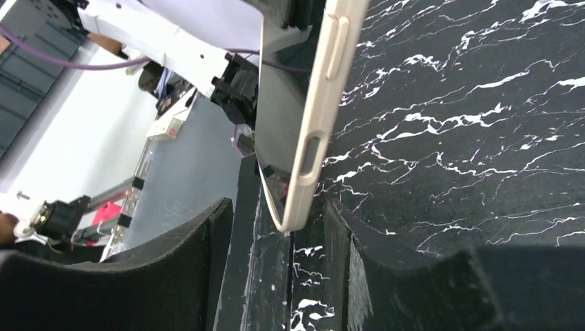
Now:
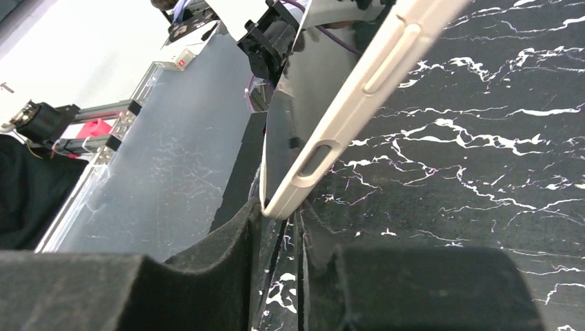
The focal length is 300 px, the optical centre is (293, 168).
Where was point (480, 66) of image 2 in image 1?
[431, 59]
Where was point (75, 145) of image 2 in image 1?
[91, 232]
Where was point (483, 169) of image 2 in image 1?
[458, 148]
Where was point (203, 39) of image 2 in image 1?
[187, 106]
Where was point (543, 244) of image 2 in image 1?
[533, 203]
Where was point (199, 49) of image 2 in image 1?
[185, 115]
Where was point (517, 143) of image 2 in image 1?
[482, 117]
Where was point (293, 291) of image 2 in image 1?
[314, 315]
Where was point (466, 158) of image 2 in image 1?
[441, 143]
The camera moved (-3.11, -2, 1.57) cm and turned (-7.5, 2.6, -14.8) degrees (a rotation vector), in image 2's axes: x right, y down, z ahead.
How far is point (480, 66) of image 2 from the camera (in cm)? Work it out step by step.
Same point in image 1: (431, 59)
Lens distortion: small
With the camera's turn undone = (431, 59) rotated by (7.5, -2.6, 14.8) degrees = (450, 55)
Disparity in x = 450 - 480 = -30 px
Pixels from centre = 450 - 293 = 157 px
Depth = (focal length * move right - pixels from centre * move ahead) / disparity = (300 * (-3.11) - 157 * 1.57) / (-30) = (-933 - 246.49) / (-30) = -1179.49 / (-30) = 39.3 cm
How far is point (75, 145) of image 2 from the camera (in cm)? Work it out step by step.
Same point in image 1: (91, 232)
Lens distortion: small
With the camera's turn undone = (91, 232) rotated by (7.5, -2.6, 14.8) degrees = (67, 137)
Disparity in x = 67 - 75 = -8 px, too small to triangulate
Depth by eye ≈ 78.0 cm
